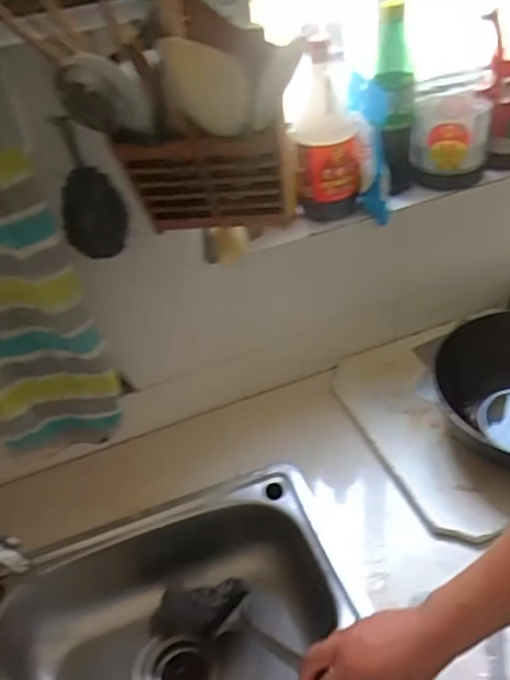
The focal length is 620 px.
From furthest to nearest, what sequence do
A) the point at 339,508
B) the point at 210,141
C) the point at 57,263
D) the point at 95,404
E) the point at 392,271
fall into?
the point at 339,508 > the point at 392,271 > the point at 95,404 > the point at 57,263 > the point at 210,141

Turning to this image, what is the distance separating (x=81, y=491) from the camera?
0.920 meters

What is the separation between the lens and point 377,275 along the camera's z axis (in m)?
0.955

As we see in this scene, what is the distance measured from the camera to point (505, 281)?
1.081 meters

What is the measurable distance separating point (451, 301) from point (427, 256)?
122 mm

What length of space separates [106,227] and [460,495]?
0.540m

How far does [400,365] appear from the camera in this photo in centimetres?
100.0

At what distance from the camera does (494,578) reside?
47.1cm

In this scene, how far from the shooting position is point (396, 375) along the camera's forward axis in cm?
98.3

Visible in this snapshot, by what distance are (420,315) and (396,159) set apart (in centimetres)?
26.9

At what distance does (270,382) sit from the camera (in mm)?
1000

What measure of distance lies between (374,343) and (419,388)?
119mm

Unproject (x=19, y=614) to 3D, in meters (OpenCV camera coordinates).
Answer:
(-0.303, 0.353, 0.787)

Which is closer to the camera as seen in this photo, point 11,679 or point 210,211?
point 210,211

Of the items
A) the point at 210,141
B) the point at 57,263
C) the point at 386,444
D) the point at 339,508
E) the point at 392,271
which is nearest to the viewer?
the point at 210,141

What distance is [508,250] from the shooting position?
103.6cm

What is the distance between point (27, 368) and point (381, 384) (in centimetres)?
53.2

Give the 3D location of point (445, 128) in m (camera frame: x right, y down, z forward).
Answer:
(0.273, -0.299, 0.901)

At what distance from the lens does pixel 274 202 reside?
605 millimetres

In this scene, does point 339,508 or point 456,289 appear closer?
point 456,289

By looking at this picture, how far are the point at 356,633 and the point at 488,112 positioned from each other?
716 mm

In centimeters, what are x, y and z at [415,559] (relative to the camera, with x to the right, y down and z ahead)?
(19.9, 27.2, 73.8)

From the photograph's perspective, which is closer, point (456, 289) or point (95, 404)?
point (95, 404)
